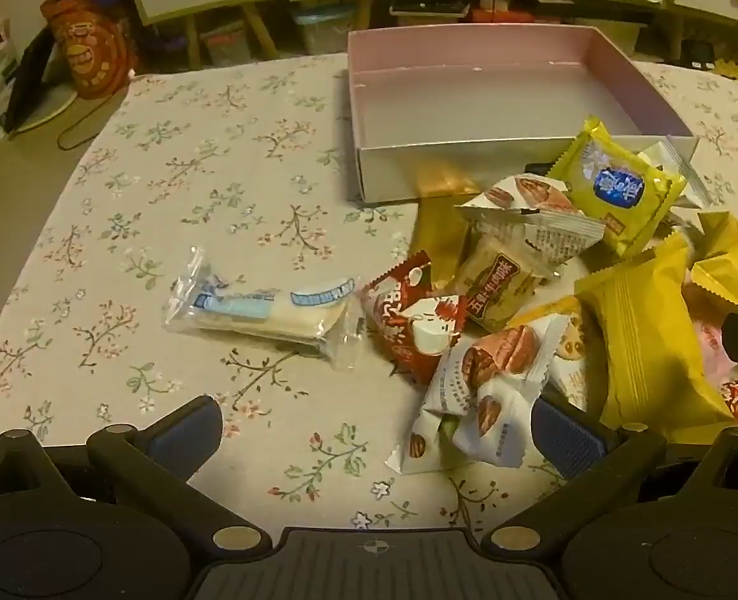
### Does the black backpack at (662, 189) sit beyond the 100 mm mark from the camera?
This photo doesn't show any black backpack.

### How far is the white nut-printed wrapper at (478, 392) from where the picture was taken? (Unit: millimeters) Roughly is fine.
181 mm

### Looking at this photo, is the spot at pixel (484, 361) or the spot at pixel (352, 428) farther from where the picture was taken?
The spot at pixel (352, 428)

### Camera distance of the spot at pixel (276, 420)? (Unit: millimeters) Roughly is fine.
244 mm

